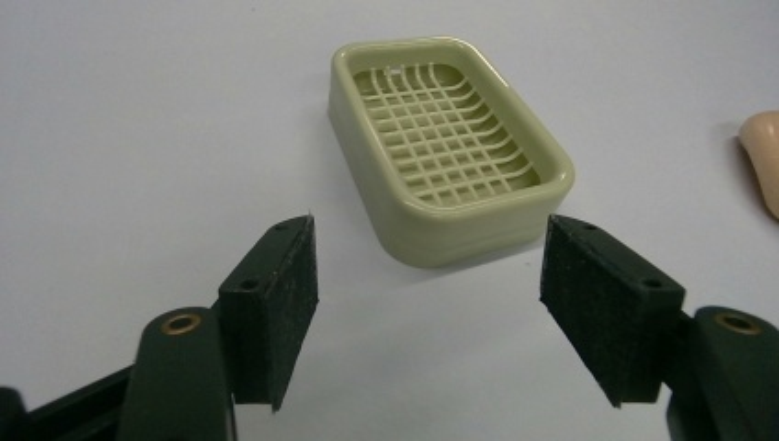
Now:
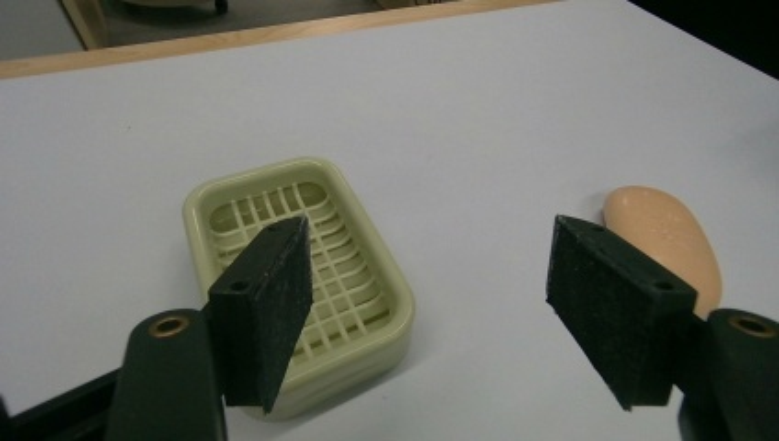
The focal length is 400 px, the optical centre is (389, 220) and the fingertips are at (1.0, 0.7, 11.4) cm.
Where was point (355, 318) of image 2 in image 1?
[501, 181]
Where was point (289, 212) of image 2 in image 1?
[425, 88]
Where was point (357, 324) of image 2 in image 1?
[503, 184]
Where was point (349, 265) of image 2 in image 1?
[492, 140]
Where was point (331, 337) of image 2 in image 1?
[476, 187]
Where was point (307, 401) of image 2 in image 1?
[453, 251]
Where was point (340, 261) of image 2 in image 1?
[482, 135]
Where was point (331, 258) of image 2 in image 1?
[472, 131]
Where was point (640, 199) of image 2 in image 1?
out of view
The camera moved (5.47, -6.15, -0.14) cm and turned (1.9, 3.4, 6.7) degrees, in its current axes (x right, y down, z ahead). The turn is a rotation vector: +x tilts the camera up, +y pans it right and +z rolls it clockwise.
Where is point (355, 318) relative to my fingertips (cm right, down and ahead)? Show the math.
Same point in image 1: (501, 181)
Lens distortion: small
Corrected for the turn = (501, 181) rotated by (-1.9, -3.4, -6.7) degrees = (471, 184)
Parallax in y = 184 - 318 = -134 px
Pixels from centre = 184 - 220 = -36 px
Depth = (focal length * move down - pixels from centre * move ahead) / parallax = (400 * (-6.15) - (-36) * (-0.14)) / (-134) = (-2460 - 5.04) / (-134) = -2465.04 / (-134) = 18.4 cm
Right of the camera = (x - centre x) * depth / focal length = (355 - 389) * 18.4 / 400 = -1.6 cm
Down from the camera = (y - centre y) * depth / focal length = (318 - 220) * 18.4 / 400 = 4.5 cm
Offset = (right, down, depth) - fingertips = (-1.6, 4.5, 18.4) - (1.0, 0.7, 11.4) = (-2.6, 3.8, 7.0) cm
Between the fingers? no
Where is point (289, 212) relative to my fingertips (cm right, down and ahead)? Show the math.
Same point in image 1: (425, 88)
Lens distortion: small
Corrected for the turn = (425, 88) rotated by (-1.9, -3.4, -6.7) degrees = (386, 101)
Parallax in y = 101 - 212 = -111 px
Pixels from centre = 101 - 220 = -119 px
Depth = (focal length * move down - pixels from centre * move ahead) / parallax = (400 * (-6.15) - (-119) * (-0.14)) / (-111) = (-2460 - 16.66) / (-111) = -2476.66 / (-111) = 22.3 cm
Right of the camera = (x - centre x) * depth / focal length = (289 - 389) * 22.3 / 400 = -5.6 cm
Down from the camera = (y - centre y) * depth / focal length = (212 - 220) * 22.3 / 400 = -0.4 cm
Offset = (right, down, depth) - fingertips = (-5.6, -0.4, 22.3) - (1.0, 0.7, 11.4) = (-6.6, -1.1, 10.9) cm
Between the fingers? no
